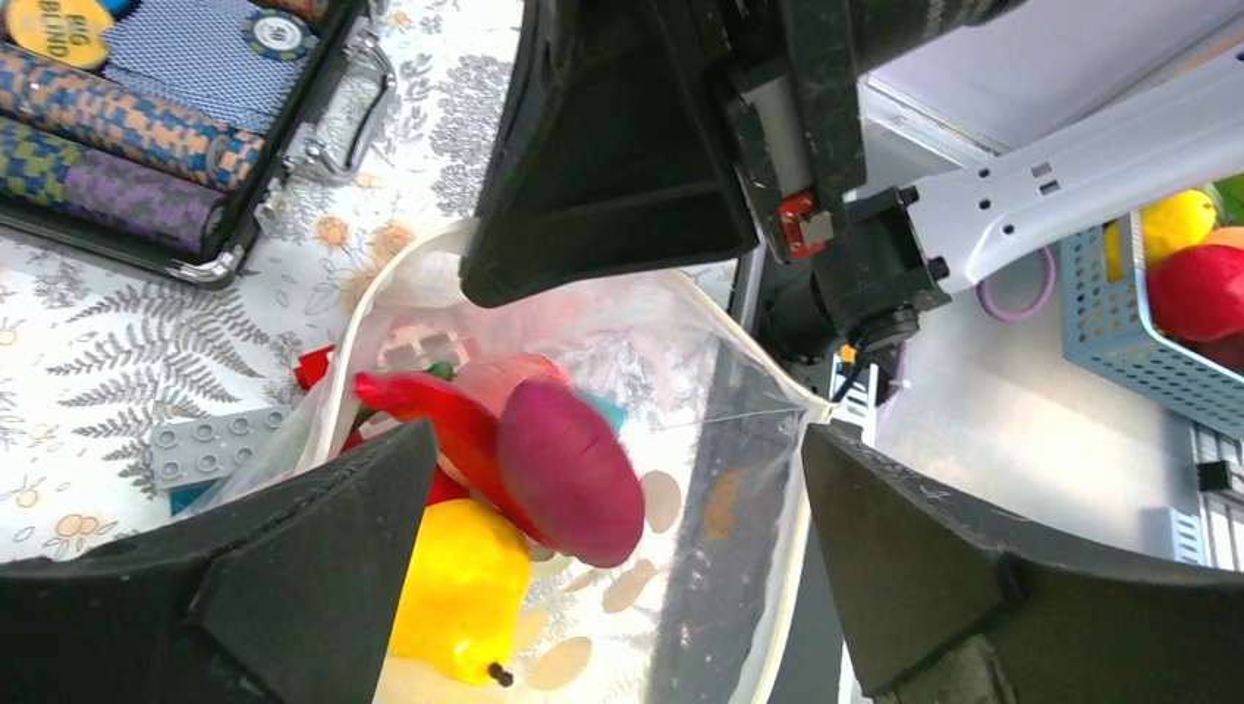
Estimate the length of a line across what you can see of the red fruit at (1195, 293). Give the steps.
Real size ≈ 7.8 cm
Edges: (1195, 247), (1195, 340)
Size in pixels = 340 − 247 = 93 px
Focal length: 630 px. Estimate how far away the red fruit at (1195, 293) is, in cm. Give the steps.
Depth = focal length × real size ÷ size in pixels = 630 × 7.8 ÷ 93 = 52.8 cm
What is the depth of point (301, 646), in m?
0.089
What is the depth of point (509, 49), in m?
0.502
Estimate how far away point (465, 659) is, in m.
0.232
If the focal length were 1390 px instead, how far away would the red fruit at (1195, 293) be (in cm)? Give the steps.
Depth = focal length × real size ÷ size in pixels = 1390 × 7.8 ÷ 93 = 116.6 cm
